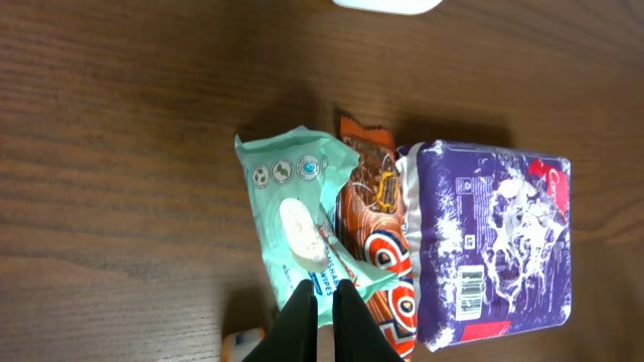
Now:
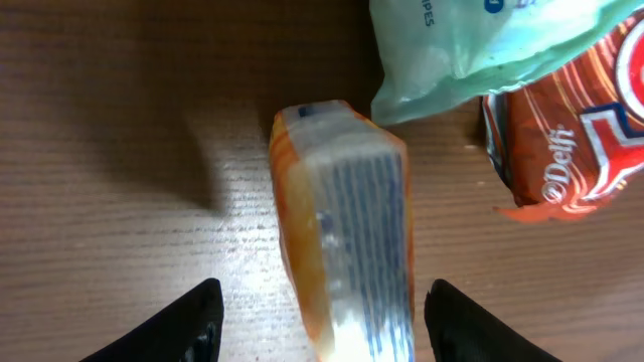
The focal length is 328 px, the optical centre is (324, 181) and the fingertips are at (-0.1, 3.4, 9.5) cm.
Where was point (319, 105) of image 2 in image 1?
[247, 333]
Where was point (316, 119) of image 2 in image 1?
[242, 348]
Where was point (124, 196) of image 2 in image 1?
out of view
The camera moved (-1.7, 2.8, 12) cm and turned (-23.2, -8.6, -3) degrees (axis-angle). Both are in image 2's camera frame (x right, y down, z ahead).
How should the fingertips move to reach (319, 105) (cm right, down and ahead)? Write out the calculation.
In image 1: (247, 333)
Lens distortion: small
Corrected for the turn = (247, 333) rotated by (23.2, 8.6, 3) degrees = (299, 186)
Parallax in y = 186 - 105 = 81 px
Pixels from centre = 186 - 181 = 5 px
Depth = (focal length * move down - pixels from centre * move ahead) / parallax = (328 * 2.8 - 5 * 12) / 81 = (918.4 - 60) / 81 = 858.4 / 81 = 10.6 cm
Right of the camera = (x - centre x) * depth / focal length = (319 - 324) * 10.6 / 328 = -0.2 cm
Down from the camera = (y - centre y) * depth / focal length = (105 - 181) * 10.6 / 328 = -2.5 cm
Offset = (right, down, depth) - fingertips = (-0.2, -2.5, 10.6) - (-0.1, 3.4, 9.5) = (-0.1, -5.9, 1.1) cm
Between the fingers? no
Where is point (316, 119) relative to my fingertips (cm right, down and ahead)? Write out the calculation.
In image 1: (242, 348)
Lens distortion: small
Corrected for the turn = (242, 348) rotated by (23.2, 8.6, 3) degrees = (295, 198)
Parallax in y = 198 - 119 = 79 px
Pixels from centre = 198 - 181 = 17 px
Depth = (focal length * move down - pixels from centre * move ahead) / parallax = (328 * 2.8 - 17 * 12) / 79 = (918.4 - 204) / 79 = 714.4 / 79 = 9.0 cm
Right of the camera = (x - centre x) * depth / focal length = (316 - 324) * 9.0 / 328 = -0.2 cm
Down from the camera = (y - centre y) * depth / focal length = (119 - 181) * 9.0 / 328 = -1.7 cm
Offset = (right, down, depth) - fingertips = (-0.2, -1.7, 9.0) - (-0.1, 3.4, 9.5) = (-0.1, -5.1, -0.5) cm
Between the fingers? no
